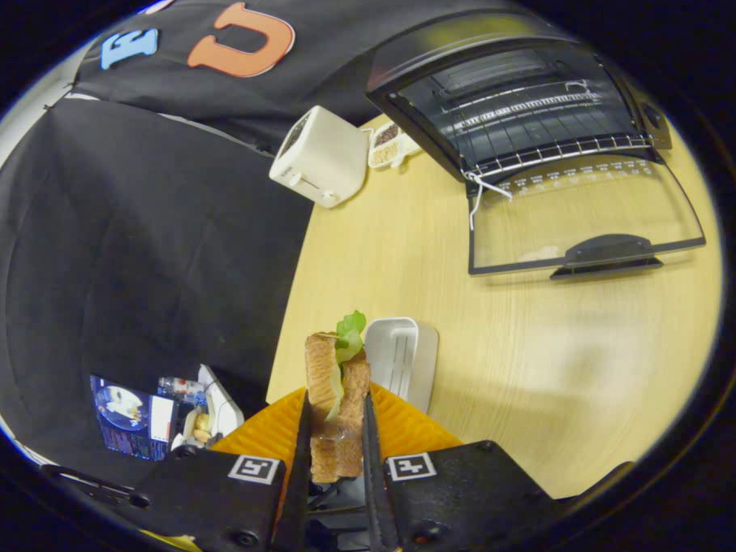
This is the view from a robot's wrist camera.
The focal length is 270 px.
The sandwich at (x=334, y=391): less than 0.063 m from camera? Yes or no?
No
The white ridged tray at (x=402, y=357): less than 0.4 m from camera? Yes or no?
Yes
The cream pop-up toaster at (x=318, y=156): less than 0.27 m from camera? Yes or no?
No
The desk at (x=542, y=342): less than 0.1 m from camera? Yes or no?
No
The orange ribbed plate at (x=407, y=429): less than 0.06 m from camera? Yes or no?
No
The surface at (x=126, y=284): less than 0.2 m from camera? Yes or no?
No
